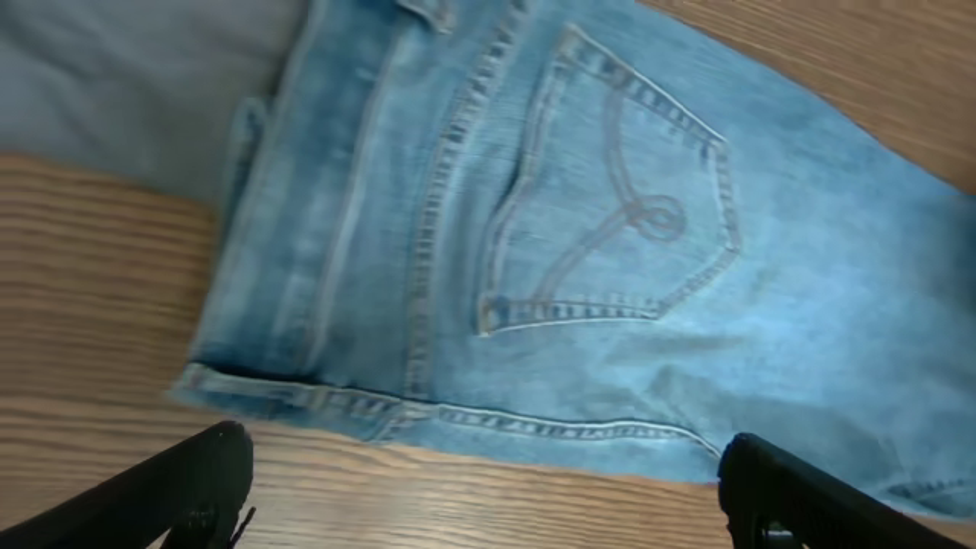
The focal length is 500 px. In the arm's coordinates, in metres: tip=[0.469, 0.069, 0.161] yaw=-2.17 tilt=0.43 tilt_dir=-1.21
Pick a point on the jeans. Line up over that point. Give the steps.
Jeans: at (641, 305)
Where the gripper would land: (407, 307)
Offset right in the image: about 0.137 m
Offset up in the image: about -0.004 m
Image right, in the arm's axes = (cos(yaw), sin(yaw)) = (cos(-2.17), sin(-2.17)) = (-0.564, -0.826)
Image up, in the arm's axes = (-sin(yaw), cos(yaw)) = (0.826, -0.564)
Move = offset right * image right + offset up * image up = 0.137 * (-0.564, -0.826) + (-0.004) * (0.826, -0.564) = (-0.081, -0.111) m
New position = tip + move = (0.469, 0.069) + (-0.081, -0.111) = (0.388, -0.042) m
Length of the move = sqrt((-0.081)^2 + (-0.111)^2) = 0.137 m
Lined up before the move (within 0.02 m)? 0.137 >= 0.02, so no
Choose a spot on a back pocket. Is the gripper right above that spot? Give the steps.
Back pocket: at (610, 214)
Where the gripper would land: (407, 307)
Offset right in the image: about 0.114 m
Offset up in the image: about 0.049 m
Image right, in the arm's axes = (cos(yaw), sin(yaw)) = (cos(-2.17), sin(-2.17)) = (-0.564, -0.826)
Image up, in the arm's axes = (-sin(yaw), cos(yaw)) = (0.826, -0.564)
Move = offset right * image right + offset up * image up = 0.114 * (-0.564, -0.826) + 0.049 * (0.826, -0.564) = (-0.024, -0.122) m
New position = tip + move = (0.469, 0.069) + (-0.024, -0.122) = (0.445, -0.053) m
Length of the move = sqrt((-0.024)^2 + (-0.122)^2) = 0.124 m
Lined up (within 0.02 m)? 0.124 >= 0.02, so no
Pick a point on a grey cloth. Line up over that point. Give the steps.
Grey cloth: at (122, 92)
Where the gripper would land: (407, 307)
Offset right in the image: about -0.117 m
Offset up in the image: about 0.095 m
Image right, in the arm's axes = (cos(yaw), sin(yaw)) = (cos(-2.17), sin(-2.17)) = (-0.564, -0.826)
Image up, in the arm's axes = (-sin(yaw), cos(yaw)) = (0.826, -0.564)
Move = offset right * image right + offset up * image up = -0.117 * (-0.564, -0.826) + 0.095 * (0.826, -0.564) = (0.144, 0.043) m
New position = tip + move = (0.469, 0.069) + (0.144, 0.043) = (0.613, 0.112) m
Length of the move = sqrt(0.144^2 + 0.043^2) = 0.150 m
Lined up before the move (within 0.02 m)? 0.150 >= 0.02, so no
